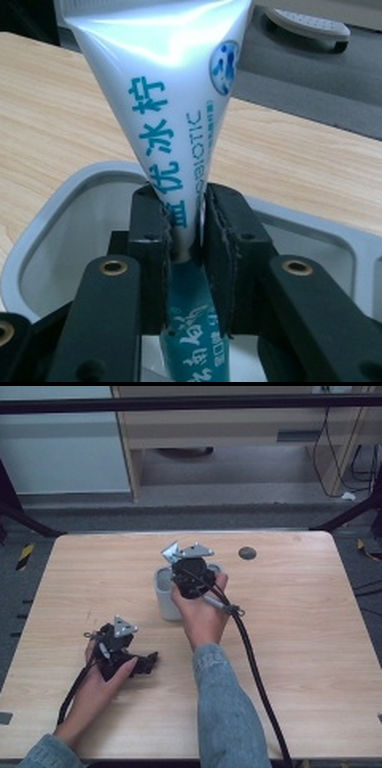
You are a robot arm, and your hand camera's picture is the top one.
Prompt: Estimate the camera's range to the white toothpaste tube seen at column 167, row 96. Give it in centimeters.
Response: 7.3 cm from the camera.

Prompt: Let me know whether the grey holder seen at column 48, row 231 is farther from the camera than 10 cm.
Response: yes

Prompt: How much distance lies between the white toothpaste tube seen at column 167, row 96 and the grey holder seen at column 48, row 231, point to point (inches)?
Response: Straight line: 3.2 in.

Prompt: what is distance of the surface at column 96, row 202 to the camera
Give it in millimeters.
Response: The surface at column 96, row 202 sits about 148 mm away.

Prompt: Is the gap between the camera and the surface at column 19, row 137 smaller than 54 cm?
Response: yes

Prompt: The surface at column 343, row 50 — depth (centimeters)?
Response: 165.2 cm or so.

